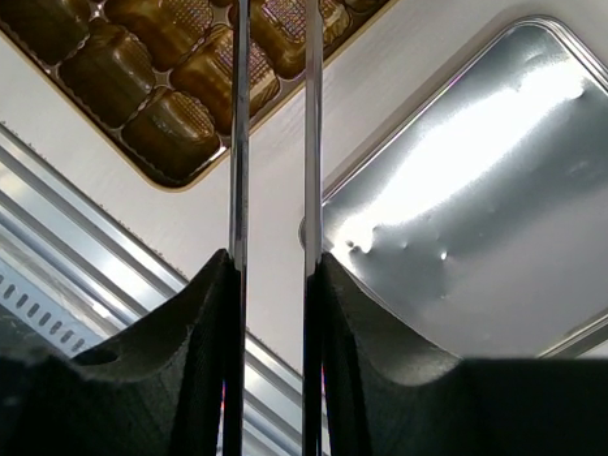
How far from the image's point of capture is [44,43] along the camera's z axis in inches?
9.54

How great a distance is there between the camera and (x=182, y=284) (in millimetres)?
359

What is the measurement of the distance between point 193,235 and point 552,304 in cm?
23.2

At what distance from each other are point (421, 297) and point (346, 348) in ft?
0.85

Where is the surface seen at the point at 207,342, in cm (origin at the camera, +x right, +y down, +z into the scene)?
(-1.7, 2.0, 9.1)

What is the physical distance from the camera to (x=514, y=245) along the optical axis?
0.31 m

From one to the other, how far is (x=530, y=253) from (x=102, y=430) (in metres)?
0.30

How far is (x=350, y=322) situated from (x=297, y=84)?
15.8cm

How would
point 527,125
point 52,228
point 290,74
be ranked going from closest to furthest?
point 290,74
point 527,125
point 52,228

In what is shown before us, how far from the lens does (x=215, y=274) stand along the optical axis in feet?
0.41

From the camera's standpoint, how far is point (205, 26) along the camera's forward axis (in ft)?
0.81

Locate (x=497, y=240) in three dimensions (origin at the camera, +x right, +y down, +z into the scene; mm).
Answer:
(115, 7, 308)

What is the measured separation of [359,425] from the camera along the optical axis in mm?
65

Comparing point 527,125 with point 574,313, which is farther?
point 574,313

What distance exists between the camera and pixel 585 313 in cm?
32.2

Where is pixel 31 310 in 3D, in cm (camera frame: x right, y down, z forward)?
(-21.1, 6.4, 38.8)

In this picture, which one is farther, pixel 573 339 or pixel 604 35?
pixel 573 339

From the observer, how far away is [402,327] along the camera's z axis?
3.71 inches

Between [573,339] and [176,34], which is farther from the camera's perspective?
[573,339]

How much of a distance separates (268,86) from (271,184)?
8.4 cm

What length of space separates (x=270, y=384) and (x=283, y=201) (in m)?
0.15

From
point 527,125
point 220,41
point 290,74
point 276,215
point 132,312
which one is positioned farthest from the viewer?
point 132,312

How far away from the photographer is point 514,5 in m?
0.25
